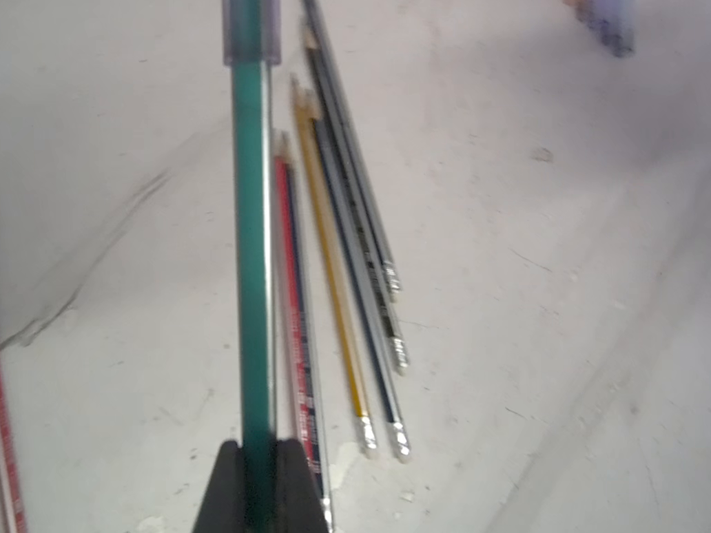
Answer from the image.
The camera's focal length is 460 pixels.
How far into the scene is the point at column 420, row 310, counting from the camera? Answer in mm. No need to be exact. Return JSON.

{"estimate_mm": 270}

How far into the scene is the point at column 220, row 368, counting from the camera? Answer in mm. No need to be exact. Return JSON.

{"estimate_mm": 220}

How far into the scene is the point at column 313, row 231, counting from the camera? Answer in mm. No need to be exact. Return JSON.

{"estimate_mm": 245}

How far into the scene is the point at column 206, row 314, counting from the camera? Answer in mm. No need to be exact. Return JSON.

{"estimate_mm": 218}

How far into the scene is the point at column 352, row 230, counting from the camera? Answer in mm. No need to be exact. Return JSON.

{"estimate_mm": 250}

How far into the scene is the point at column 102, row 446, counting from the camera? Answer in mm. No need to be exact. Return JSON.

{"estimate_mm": 196}

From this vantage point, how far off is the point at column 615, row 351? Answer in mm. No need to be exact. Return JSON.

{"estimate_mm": 329}

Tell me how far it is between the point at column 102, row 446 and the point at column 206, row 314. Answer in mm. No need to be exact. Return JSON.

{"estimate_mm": 69}

